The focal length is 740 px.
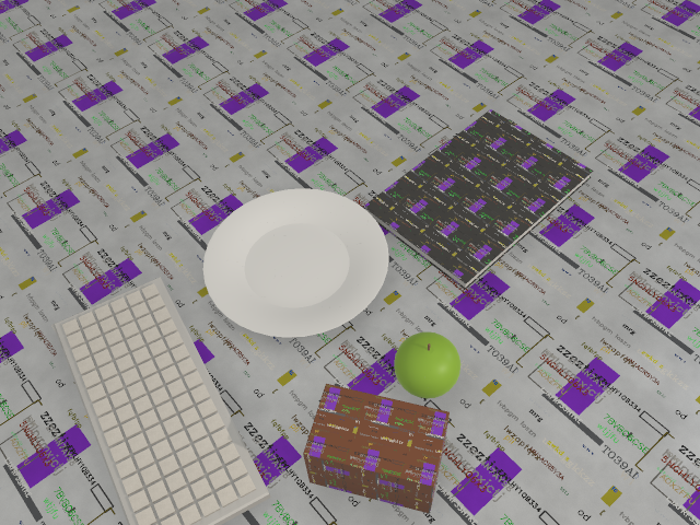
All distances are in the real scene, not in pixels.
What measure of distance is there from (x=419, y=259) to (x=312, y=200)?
0.519 feet

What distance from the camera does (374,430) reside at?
0.687m

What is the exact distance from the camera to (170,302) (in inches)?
33.68

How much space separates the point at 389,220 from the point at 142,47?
1.741 ft

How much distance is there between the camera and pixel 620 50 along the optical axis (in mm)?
1114

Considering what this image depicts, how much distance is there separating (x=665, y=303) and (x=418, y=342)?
30.5 cm

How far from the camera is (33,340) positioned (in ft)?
2.782

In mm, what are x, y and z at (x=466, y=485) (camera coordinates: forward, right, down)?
(729, 114, 218)

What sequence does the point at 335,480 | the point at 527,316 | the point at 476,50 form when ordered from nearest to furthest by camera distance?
the point at 335,480
the point at 527,316
the point at 476,50

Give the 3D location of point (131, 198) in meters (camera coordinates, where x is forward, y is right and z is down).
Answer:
(0.973, -0.286, -0.084)

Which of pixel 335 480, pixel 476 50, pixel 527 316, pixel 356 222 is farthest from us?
pixel 476 50

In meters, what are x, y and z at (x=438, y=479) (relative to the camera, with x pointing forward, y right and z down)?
(0.733, 0.087, 0.214)

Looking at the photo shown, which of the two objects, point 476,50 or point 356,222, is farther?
point 476,50

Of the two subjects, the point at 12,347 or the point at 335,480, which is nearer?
the point at 335,480

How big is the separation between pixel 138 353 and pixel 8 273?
22.5 cm

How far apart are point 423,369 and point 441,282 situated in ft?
0.526

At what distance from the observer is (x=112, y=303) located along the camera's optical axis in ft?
2.802

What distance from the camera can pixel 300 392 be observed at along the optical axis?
2.613 ft

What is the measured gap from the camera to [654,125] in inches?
40.05

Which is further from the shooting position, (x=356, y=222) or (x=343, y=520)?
(x=356, y=222)

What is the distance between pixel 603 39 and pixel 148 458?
0.885 metres

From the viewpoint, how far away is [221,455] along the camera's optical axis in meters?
0.739

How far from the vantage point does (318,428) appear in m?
0.691
